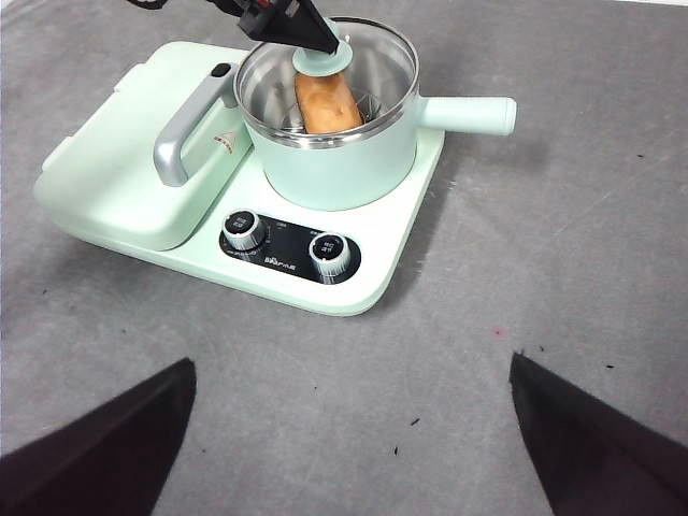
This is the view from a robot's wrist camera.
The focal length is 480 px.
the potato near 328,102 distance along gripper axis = 0.320 m
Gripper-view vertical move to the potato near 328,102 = up
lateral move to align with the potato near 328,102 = 0.020 m left
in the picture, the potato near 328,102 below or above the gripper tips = above
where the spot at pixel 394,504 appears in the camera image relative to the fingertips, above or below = below
